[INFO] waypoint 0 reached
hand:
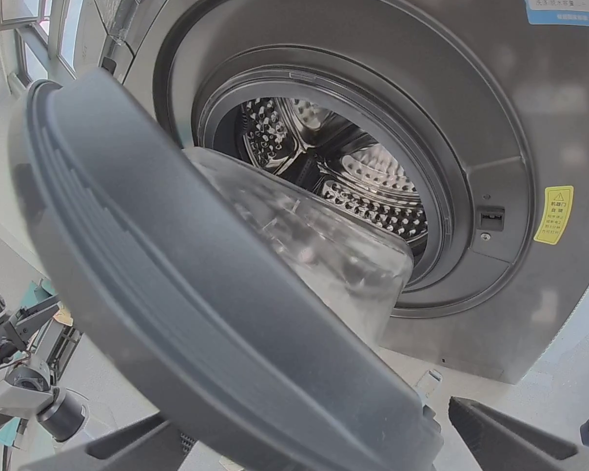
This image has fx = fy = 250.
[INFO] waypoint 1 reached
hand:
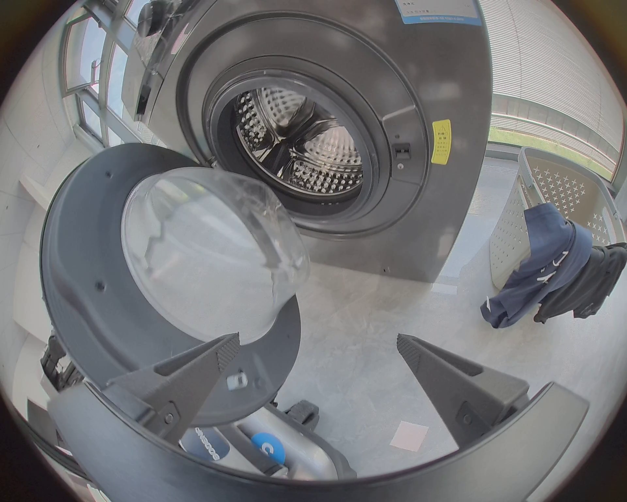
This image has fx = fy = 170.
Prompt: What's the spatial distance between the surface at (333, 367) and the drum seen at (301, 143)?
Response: The distance is about 78.5 centimetres.

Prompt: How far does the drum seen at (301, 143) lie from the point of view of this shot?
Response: Around 55.5 centimetres.

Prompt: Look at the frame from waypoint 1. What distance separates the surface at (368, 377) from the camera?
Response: The surface at (368, 377) sits about 43.7 centimetres away.

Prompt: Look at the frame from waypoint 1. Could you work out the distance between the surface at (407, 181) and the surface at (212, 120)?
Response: approx 32.2 centimetres

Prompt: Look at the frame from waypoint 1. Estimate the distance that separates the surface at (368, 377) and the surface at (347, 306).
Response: About 24.7 centimetres.

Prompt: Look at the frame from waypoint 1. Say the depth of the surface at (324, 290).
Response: Estimated at 65.2 centimetres.

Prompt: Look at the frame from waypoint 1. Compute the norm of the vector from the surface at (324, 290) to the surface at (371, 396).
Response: Close to 40.3 centimetres.

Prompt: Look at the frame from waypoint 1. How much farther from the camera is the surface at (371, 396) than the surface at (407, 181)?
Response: The gap is 19.5 centimetres.

